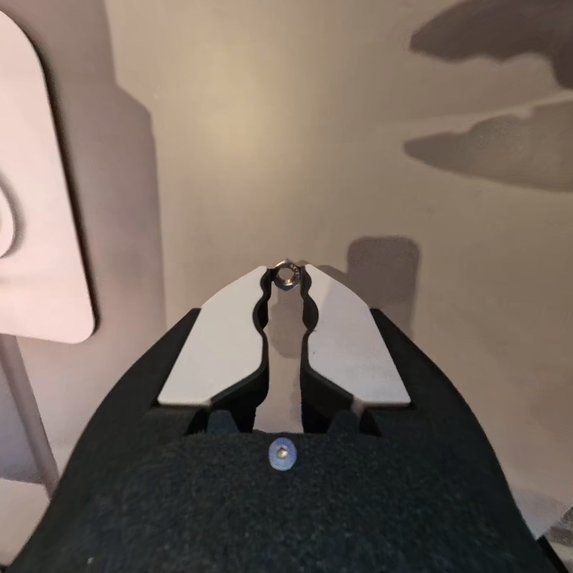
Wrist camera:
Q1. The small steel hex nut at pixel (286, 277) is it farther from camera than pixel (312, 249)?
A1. no

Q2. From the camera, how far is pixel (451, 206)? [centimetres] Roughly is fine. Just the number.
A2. 16

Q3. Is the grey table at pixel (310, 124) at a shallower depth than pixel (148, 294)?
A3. yes

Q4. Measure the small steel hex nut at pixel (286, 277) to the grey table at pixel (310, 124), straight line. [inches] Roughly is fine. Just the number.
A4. 4

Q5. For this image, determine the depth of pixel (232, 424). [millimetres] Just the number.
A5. 57

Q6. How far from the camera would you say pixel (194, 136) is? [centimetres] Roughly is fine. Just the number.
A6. 15

